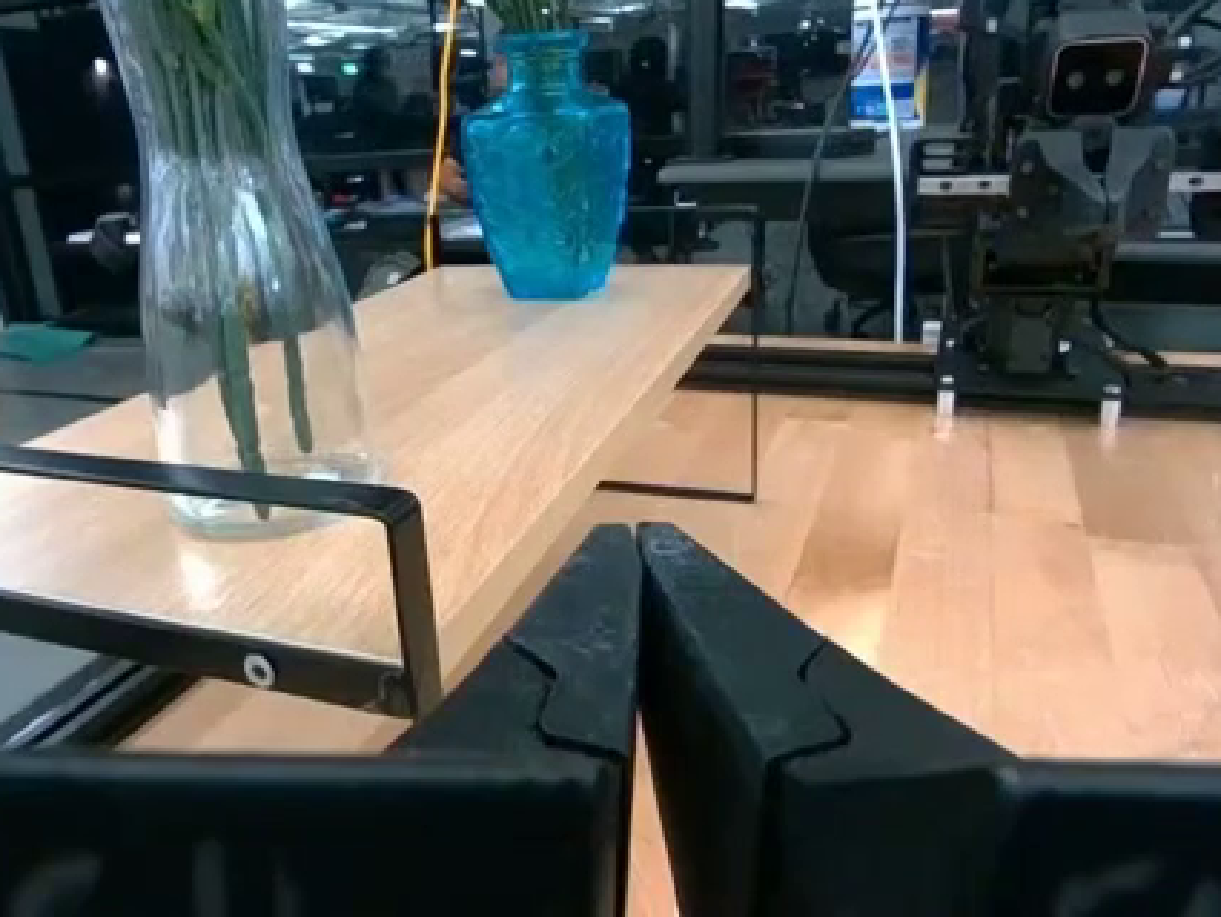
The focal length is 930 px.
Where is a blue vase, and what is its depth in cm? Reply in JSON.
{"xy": [548, 138], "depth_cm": 45.1}
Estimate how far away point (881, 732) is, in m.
0.060
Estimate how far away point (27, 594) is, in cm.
21.9
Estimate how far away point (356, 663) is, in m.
0.184
